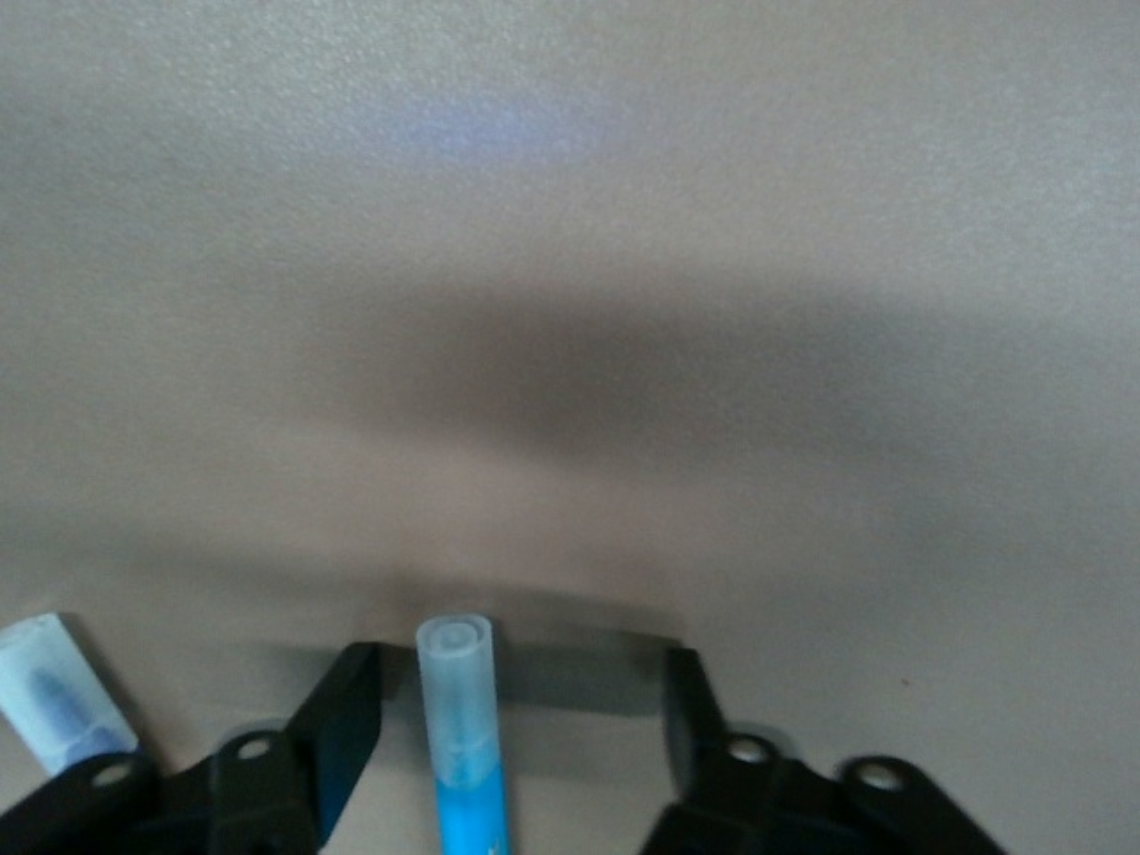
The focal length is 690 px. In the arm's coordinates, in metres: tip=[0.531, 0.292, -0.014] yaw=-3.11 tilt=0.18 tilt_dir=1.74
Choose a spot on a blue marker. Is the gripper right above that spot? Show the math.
Blue marker: at (453, 642)
Where the gripper would land: (528, 681)
Error right in the image: about -0.014 m
Error up in the image: about 0.021 m
Image right, in the arm's axes = (cos(yaw), sin(yaw)) = (cos(-3.11), sin(-3.11)) = (-1.000, -0.032)
Image up, in the arm's axes = (-sin(yaw), cos(yaw)) = (0.032, -1.000)
Move = error right * image right + error up * image up = -0.014 * (-1.000, -0.032) + 0.021 * (0.032, -1.000) = (0.015, -0.021) m
Goal = tip + move = (0.531, 0.292) + (0.015, -0.021) = (0.546, 0.271) m
Distance to move = sqrt(0.015^2 + (-0.021)^2) = 0.026 m
Lined up (within 0.02 m)? 0.026 >= 0.02, so no
